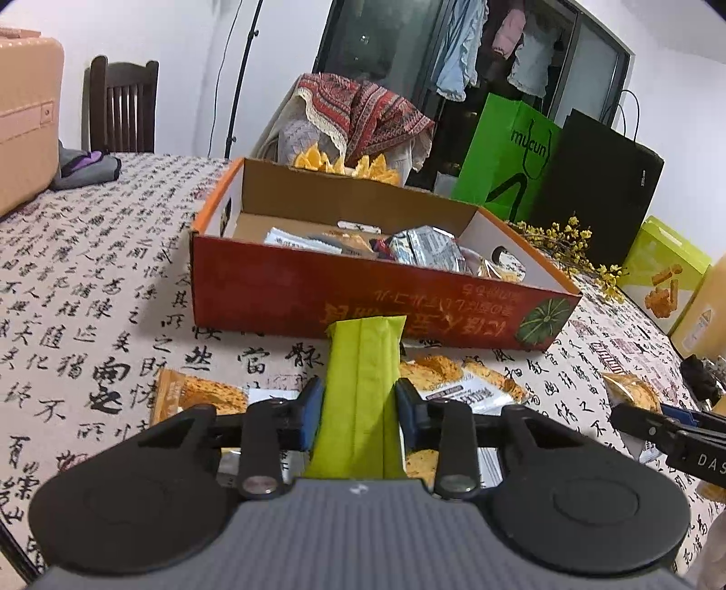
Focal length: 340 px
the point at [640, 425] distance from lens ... 5.6 inches
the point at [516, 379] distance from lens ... 10.3 inches
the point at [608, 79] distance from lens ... 69.4 inches
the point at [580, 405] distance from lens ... 9.8 inches
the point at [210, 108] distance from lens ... 56.0 inches
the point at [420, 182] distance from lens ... 127.2 inches
